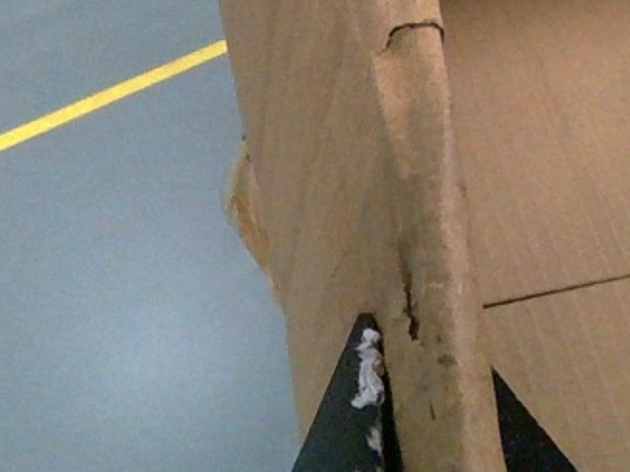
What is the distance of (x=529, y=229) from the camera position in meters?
0.276

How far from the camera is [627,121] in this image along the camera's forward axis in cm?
30.1

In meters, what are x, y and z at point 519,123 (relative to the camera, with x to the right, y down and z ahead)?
(0.079, -0.044, 0.294)

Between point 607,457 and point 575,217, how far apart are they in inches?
3.28

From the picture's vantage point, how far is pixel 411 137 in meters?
0.075

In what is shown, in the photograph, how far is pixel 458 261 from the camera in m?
0.070

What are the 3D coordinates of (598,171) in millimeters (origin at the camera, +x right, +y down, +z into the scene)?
(107, -25, 290)

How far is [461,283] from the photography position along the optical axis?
70 mm

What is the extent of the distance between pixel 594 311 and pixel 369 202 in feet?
0.667

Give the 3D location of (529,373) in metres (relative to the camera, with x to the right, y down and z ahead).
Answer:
(0.070, 0.044, 0.255)

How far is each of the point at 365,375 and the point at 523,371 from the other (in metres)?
0.189

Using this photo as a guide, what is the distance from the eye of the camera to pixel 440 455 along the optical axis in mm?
72

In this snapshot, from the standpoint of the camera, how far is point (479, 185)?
28.1 centimetres

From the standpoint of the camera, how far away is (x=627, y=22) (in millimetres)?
321

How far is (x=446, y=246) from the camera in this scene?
70mm

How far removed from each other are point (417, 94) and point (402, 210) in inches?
0.47

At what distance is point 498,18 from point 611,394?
0.507 ft
